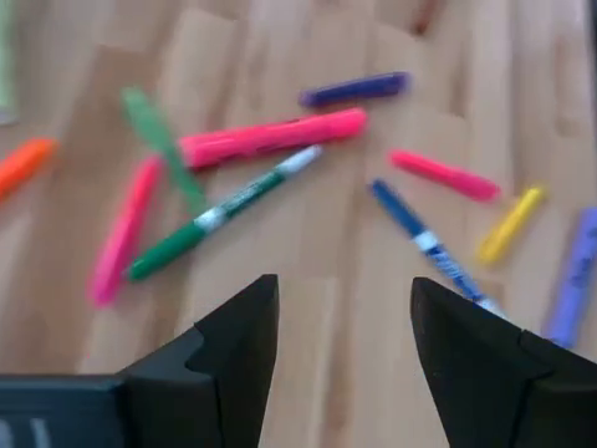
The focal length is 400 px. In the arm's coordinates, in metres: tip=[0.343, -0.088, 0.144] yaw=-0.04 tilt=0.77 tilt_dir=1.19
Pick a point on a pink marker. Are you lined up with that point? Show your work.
Pink marker: pixel (276, 135)
Spot straight below the gripper: (264, 343)
Error right in the picture ≈ -0.002 m
Error up in the picture ≈ 0.122 m
Picture right, in the arm's axes = (cos(yaw), sin(yaw)) = (cos(-0.04), sin(-0.04)) = (0.999, -0.040)
Picture up, in the arm's axes = (-sin(yaw), cos(yaw)) = (0.040, 0.999)
Move = error right × picture right + error up × picture up = -0.002 × (0.999, -0.040) + 0.122 × (0.040, 0.999) = (0.003, 0.122) m
New position = tip + move = (0.343, -0.088) + (0.003, 0.122) = (0.346, 0.034) m
Distance to move = √(0.003² + 0.122²) = 0.122 m
Lined up (within 0.02 m)? 0.122 ≥ 0.02, so no
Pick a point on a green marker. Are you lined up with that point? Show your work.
Green marker: pixel (220, 218)
Spot straight below the gripper: (264, 343)
Error right in the picture ≈ -0.031 m
Error up in the picture ≈ 0.069 m
Picture right, in the arm's axes = (cos(yaw), sin(yaw)) = (cos(-0.04), sin(-0.04)) = (0.999, -0.040)
Picture up, in the arm's axes = (-sin(yaw), cos(yaw)) = (0.040, 0.999)
Move = error right × picture right + error up × picture up = -0.031 × (0.999, -0.040) + 0.069 × (0.040, 0.999) = (-0.028, 0.070) m
New position = tip + move = (0.343, -0.088) + (-0.028, 0.070) = (0.315, -0.018) m
Distance to move = √((-0.028)² + 0.070²) = 0.075 m
Lined up (within 0.02 m)? 0.075 ≥ 0.02, so no
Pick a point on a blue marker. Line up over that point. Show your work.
Blue marker: pixel (425, 237)
Spot straight below the gripper: (264, 343)
Error right in the picture ≈ 0.103 m
Error up in the picture ≈ 0.069 m
Picture right, in the arm's axes = (cos(yaw), sin(yaw)) = (cos(-0.04), sin(-0.04)) = (0.999, -0.040)
Picture up, in the arm's axes = (-sin(yaw), cos(yaw)) = (0.040, 0.999)
Move = error right × picture right + error up × picture up = 0.103 × (0.999, -0.040) + 0.069 × (0.040, 0.999) = (0.106, 0.065) m
New position = tip + move = (0.343, -0.088) + (0.106, 0.065) = (0.449, -0.023) m
Distance to move = √(0.106² + 0.065²) = 0.124 m
Lined up before moving (within 0.02 m)? 0.124 ≥ 0.02, so no
